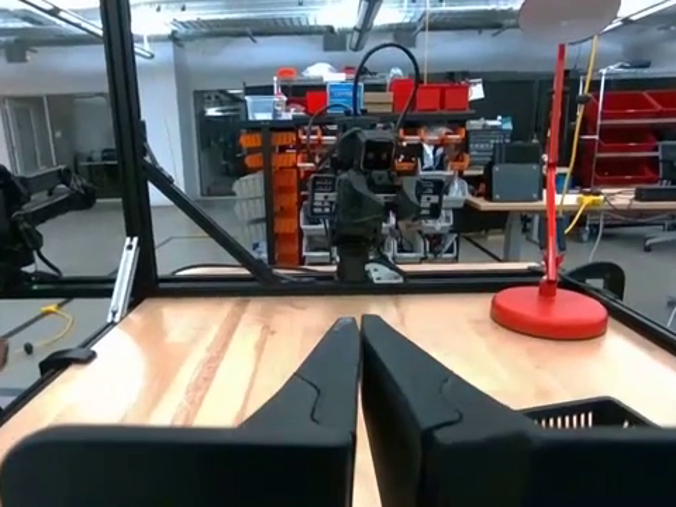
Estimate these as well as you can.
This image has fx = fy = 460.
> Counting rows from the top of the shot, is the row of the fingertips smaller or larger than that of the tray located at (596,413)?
smaller
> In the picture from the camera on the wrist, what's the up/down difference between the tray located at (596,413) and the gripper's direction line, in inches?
7.0 inches down
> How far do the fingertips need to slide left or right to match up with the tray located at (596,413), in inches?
8.1 inches right
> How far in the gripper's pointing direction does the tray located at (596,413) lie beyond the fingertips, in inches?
7.2 inches
